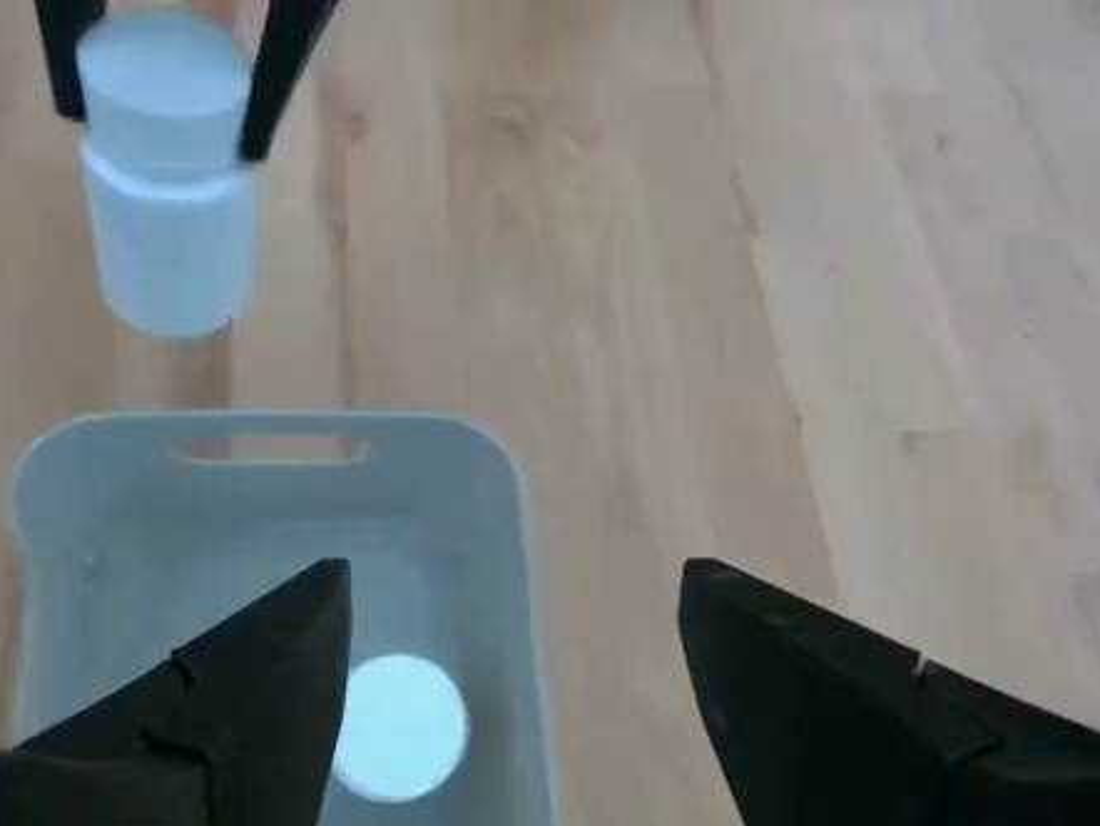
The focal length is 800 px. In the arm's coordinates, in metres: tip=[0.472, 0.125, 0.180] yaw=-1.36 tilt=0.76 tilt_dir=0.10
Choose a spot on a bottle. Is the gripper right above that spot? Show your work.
Bottle: pixel (167, 70)
Where the gripper would land: (431, 681)
Error right in the image ≈ -0.063 m
Error up in the image ≈ 0.111 m
Image right, in the arm's axes = (cos(yaw), sin(yaw)) = (cos(-1.36), sin(-1.36)) = (0.209, -0.978)
Image up, in the arm's axes = (-sin(yaw), cos(yaw)) = (0.978, 0.209)
Move = error right * image right + error up * image up = -0.063 * (0.209, -0.978) + 0.111 * (0.978, 0.209) = (0.095, 0.085) m
New position = tip + move = (0.472, 0.125) + (0.095, 0.085) = (0.567, 0.210) m
Length of the move = sqrt(0.095^2 + 0.085^2) = 0.127 m
Lined up (within 0.02 m)? 0.127 >= 0.02, so no
